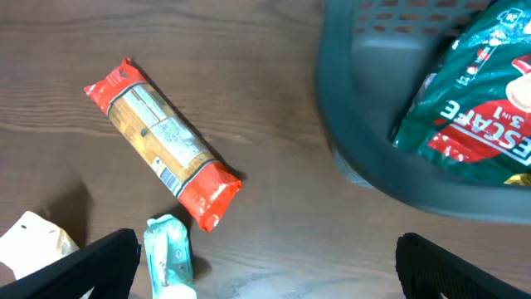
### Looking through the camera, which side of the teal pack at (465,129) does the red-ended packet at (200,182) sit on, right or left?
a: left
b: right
a

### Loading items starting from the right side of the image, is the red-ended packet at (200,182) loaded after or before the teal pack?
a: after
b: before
a

